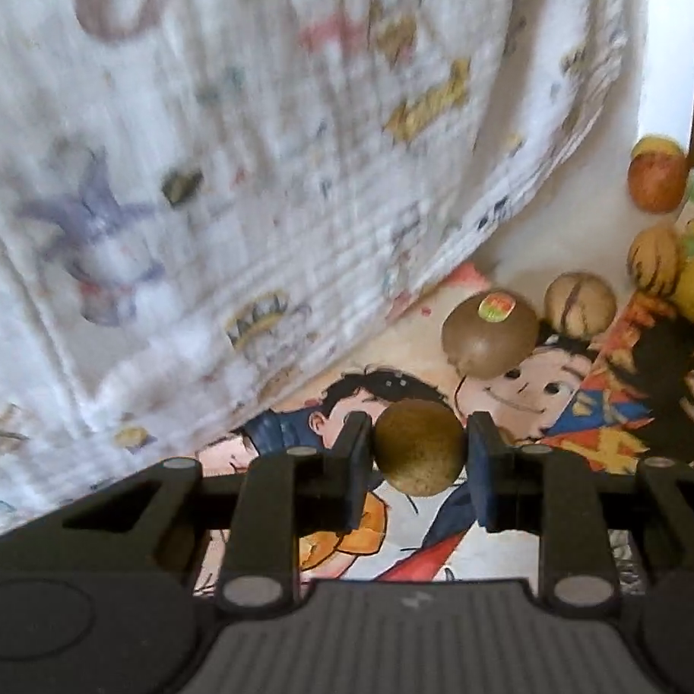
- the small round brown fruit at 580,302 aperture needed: 5.1 centimeters.
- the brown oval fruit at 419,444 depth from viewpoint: 14.0 centimeters.
